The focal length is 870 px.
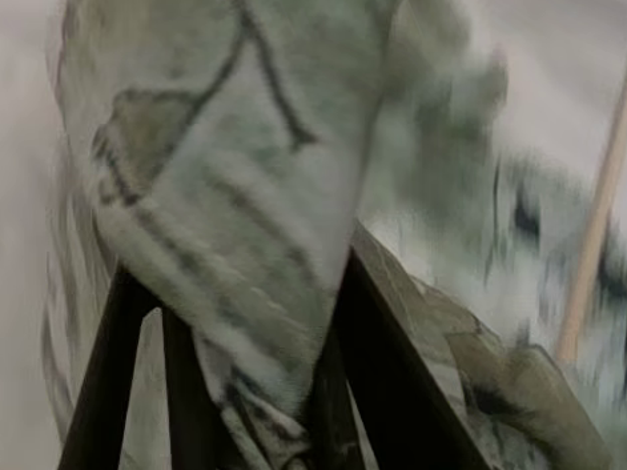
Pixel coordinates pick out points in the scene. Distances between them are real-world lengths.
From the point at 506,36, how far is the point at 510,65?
18 mm

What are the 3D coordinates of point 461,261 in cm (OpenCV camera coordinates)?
(6.5, 1.2, 41.2)

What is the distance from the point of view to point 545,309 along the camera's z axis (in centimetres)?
41.5

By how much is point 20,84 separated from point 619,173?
11.81 inches

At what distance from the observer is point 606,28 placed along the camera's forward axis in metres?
0.50

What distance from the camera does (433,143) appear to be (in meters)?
0.43

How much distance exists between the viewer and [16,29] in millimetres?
397

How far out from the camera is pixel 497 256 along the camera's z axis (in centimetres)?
41.7

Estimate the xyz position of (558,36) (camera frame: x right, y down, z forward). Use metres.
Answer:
(0.125, -0.104, 0.491)

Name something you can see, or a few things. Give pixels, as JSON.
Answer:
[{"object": "shirt", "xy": [220, 88]}]

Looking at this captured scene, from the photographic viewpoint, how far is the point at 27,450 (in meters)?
0.33

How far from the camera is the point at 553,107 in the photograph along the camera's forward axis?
0.47 meters

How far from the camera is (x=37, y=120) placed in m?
0.38
